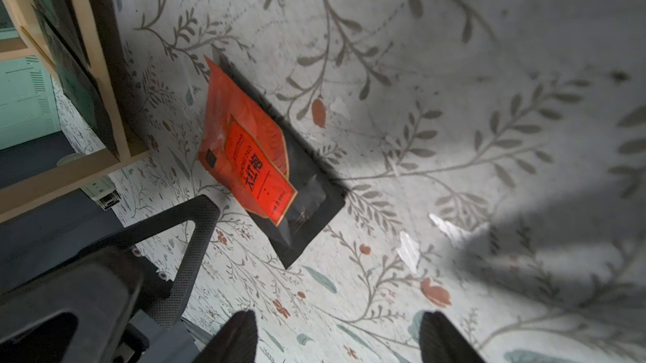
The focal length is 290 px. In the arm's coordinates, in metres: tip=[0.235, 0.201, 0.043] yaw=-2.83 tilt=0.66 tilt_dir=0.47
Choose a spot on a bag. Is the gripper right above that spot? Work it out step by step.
Bag: at (252, 155)
Spot straight below the gripper: (396, 253)
Offset right in the picture ≈ -0.080 m
Offset up in the picture ≈ 0.019 m
Picture right, in the arm's axes = (cos(yaw), sin(yaw)) = (cos(-2.83), sin(-2.83)) = (-0.952, -0.307)
Picture up, in the arm's axes = (-sin(yaw), cos(yaw)) = (0.307, -0.952)
Move = offset right × picture right + offset up × picture up = -0.080 × (-0.952, -0.307) + 0.019 × (0.307, -0.952) = (0.082, 0.006) m
Goal = tip + move = (0.235, 0.201) + (0.082, 0.006) = (0.317, 0.207) m
Distance to move = √(0.082² + 0.006²) = 0.082 m
Lined up (within 0.02 m)? 0.082 ≥ 0.02, so no
